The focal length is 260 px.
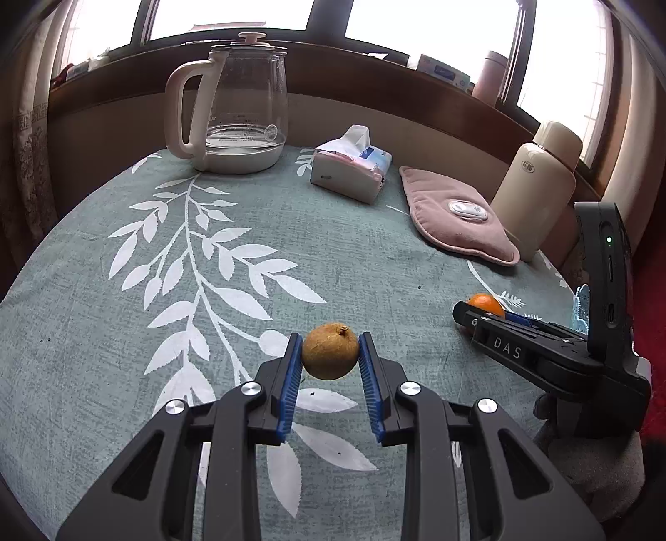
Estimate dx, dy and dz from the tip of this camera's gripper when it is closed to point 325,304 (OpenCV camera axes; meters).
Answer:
(-0.003, -0.013, 0.060)

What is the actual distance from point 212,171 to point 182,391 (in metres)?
0.30

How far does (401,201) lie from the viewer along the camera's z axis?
0.36 m

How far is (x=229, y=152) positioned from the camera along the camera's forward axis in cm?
29.8

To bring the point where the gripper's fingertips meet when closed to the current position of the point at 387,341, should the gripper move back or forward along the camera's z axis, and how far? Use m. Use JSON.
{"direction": "forward", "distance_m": 0.048}

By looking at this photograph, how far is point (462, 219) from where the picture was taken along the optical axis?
0.31 meters

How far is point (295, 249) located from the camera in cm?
22.4

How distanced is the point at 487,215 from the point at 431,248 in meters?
0.12

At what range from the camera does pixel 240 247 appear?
0.692ft

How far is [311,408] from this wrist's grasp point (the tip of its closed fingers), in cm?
4.2

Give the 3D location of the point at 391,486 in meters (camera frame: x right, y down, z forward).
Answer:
(0.034, 0.117, 0.102)

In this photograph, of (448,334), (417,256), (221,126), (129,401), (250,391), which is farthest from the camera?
(221,126)

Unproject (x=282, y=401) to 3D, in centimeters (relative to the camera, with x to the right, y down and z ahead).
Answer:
(-1.6, 4.1, 7.6)

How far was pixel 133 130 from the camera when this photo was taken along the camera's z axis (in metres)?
0.40

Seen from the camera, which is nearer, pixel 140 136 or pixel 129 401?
pixel 129 401

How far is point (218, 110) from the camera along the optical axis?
0.879 feet

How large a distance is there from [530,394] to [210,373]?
25.6 centimetres

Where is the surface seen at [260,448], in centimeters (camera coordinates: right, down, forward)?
(-3.6, 9.0, 10.7)

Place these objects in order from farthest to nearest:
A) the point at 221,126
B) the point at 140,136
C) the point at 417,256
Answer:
the point at 140,136
the point at 221,126
the point at 417,256

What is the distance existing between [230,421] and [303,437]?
73 mm

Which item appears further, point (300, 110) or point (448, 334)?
point (300, 110)

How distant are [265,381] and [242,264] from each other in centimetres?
13.1

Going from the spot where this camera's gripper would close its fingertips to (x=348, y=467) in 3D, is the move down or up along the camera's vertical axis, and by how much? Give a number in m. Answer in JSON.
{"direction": "down", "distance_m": 0.069}

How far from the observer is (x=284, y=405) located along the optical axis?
75 millimetres

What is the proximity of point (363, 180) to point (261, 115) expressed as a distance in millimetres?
173

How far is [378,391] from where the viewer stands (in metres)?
0.08

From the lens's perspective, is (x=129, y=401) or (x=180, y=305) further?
(x=180, y=305)
